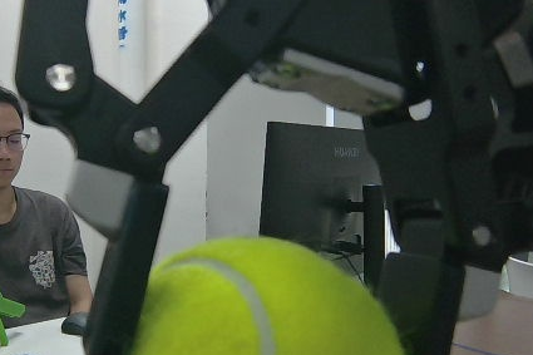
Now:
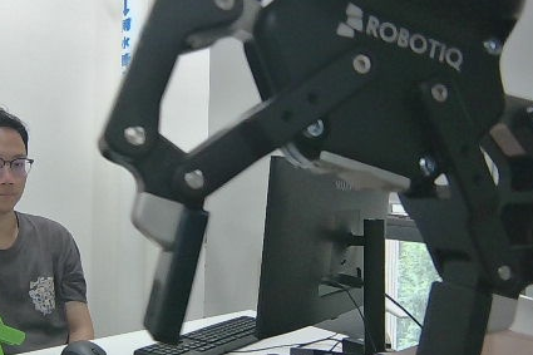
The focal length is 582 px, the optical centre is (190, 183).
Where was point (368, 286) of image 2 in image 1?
[368, 253]
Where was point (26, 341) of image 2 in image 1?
[27, 314]
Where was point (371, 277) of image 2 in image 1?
[371, 245]
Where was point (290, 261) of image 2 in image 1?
[288, 228]
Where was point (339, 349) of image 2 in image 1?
hidden
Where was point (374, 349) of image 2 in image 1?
hidden
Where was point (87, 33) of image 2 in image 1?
hidden
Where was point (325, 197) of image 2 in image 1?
[323, 164]
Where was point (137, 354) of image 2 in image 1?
hidden
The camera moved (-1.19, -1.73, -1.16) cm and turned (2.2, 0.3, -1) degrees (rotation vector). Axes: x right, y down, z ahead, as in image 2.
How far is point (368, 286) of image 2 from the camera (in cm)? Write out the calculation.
In image 1: (368, 253)
Lens distortion: small
Without the rotation = (368, 253) rotated by (-2.2, -0.3, 1) degrees = (364, 279)
Parallax in y = 279 - 286 = -7 px, too small to triangulate
Depth by eye: about 116.1 cm
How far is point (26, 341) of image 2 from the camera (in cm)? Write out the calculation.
In image 1: (27, 314)
Lens distortion: small
Without the rotation = (27, 314) rotated by (-2.2, -0.3, 1) degrees = (20, 335)
Parallax in x = 20 - 26 = -6 px, too small to triangulate
Depth by eye: about 149.8 cm
